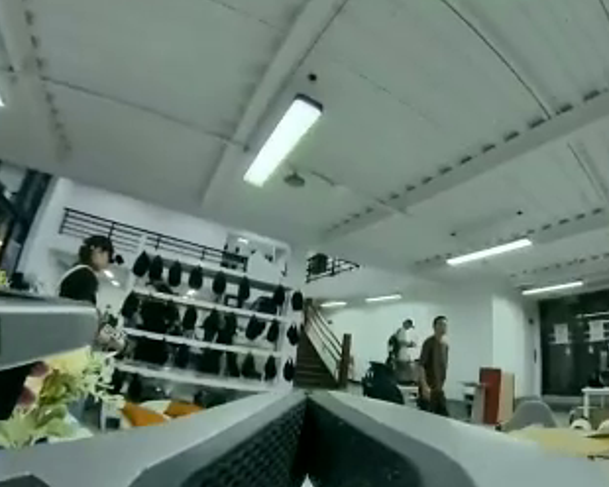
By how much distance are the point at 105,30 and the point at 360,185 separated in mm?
2726

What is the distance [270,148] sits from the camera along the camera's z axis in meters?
2.200

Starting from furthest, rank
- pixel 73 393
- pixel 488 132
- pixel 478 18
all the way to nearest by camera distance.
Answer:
pixel 488 132, pixel 478 18, pixel 73 393

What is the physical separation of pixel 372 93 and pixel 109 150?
2.956 metres

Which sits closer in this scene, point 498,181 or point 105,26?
point 105,26

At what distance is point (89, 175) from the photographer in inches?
131.04

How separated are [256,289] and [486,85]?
119.98 inches

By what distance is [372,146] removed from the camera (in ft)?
8.439

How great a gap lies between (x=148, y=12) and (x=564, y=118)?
119.42 inches

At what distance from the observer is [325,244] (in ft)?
14.614

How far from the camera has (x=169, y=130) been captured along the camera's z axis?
2.673 m

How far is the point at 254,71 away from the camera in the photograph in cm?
196.0

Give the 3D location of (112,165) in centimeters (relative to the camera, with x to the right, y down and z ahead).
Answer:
(-241.7, -98.4, 332.4)

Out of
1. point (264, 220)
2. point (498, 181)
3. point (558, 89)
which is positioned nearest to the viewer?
point (558, 89)

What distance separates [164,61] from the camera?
6.262ft

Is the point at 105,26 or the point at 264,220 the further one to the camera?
the point at 264,220

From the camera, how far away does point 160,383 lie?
270.1 cm

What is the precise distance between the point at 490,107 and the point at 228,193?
3021 millimetres

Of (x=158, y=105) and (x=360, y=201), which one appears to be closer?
(x=158, y=105)

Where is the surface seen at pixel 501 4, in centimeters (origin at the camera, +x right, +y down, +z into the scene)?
(109.0, -133.9, 120.0)

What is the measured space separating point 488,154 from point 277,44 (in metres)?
1.956

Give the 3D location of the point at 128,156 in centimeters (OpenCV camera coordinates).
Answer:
(-205.5, -102.5, 311.7)

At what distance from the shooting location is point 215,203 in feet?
12.941
